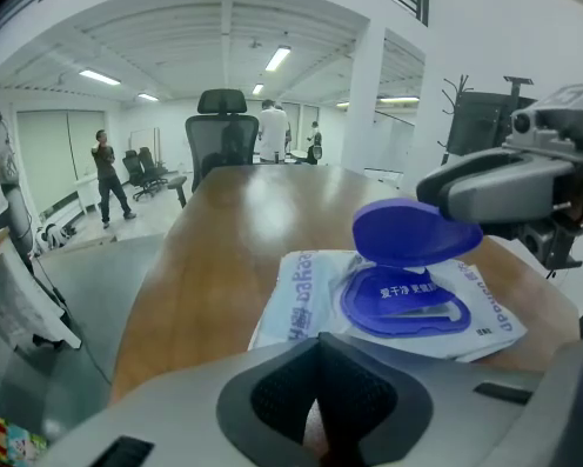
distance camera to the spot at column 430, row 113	63in.
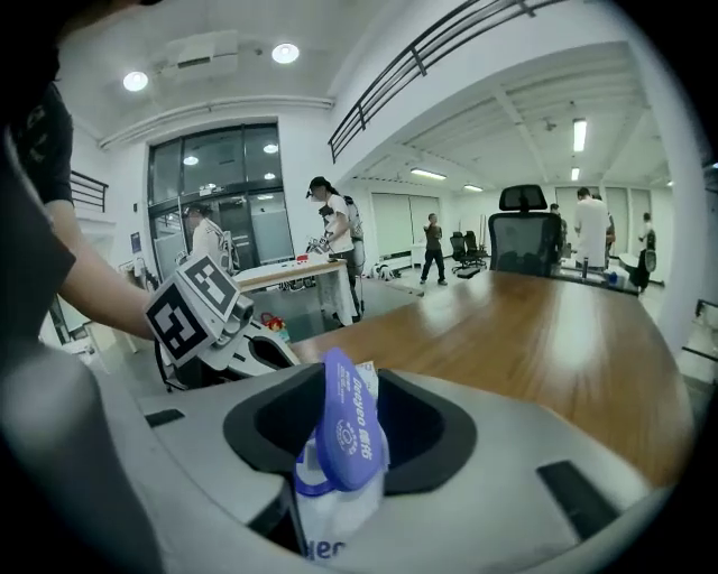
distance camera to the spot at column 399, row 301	109in.
